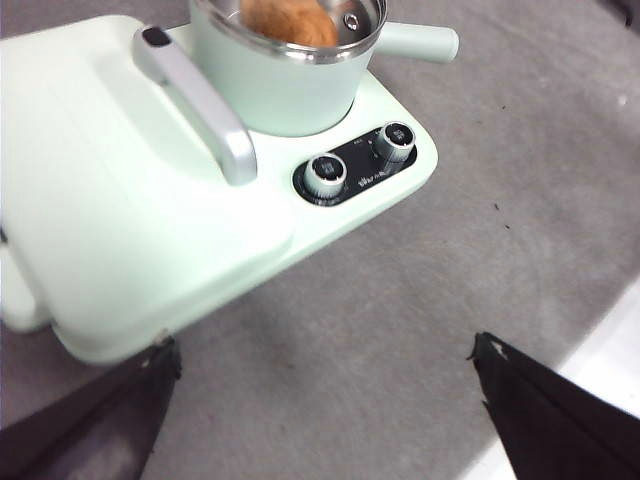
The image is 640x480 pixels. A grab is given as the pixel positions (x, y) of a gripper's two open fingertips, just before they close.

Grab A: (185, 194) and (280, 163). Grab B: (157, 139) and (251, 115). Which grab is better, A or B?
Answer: B

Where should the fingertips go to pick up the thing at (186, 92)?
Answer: [[152, 123], [229, 98]]

